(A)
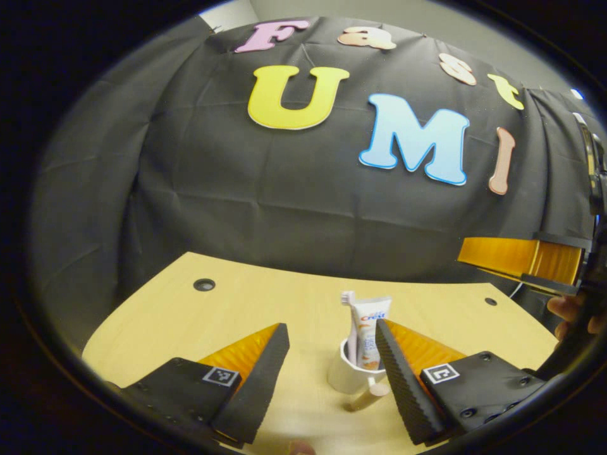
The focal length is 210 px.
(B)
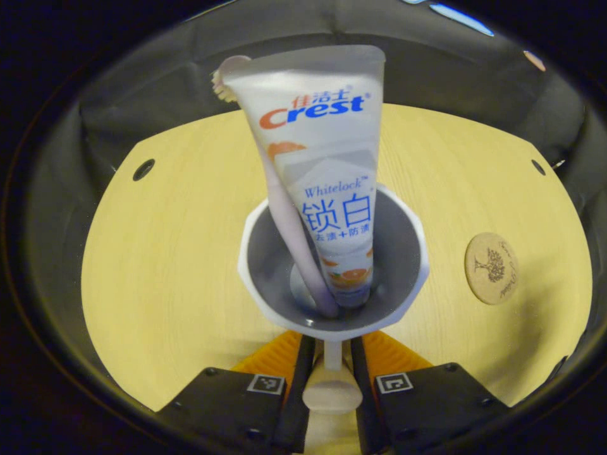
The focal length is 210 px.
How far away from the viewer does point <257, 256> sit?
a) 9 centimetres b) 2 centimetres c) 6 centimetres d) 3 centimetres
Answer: a
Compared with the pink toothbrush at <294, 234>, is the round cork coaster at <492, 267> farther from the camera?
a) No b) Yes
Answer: b
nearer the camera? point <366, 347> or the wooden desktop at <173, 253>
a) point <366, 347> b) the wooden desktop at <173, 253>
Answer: a
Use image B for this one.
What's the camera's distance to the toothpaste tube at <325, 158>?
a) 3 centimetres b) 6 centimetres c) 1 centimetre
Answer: b
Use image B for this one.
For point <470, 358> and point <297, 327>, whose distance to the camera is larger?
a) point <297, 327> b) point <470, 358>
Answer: b
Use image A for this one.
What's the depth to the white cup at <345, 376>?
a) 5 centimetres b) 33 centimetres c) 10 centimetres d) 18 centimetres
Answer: d
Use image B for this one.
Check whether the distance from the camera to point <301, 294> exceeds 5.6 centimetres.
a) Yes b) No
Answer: a
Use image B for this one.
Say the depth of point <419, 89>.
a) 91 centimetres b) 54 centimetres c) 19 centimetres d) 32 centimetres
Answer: d
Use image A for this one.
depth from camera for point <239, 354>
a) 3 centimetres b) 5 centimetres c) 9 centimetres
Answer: c
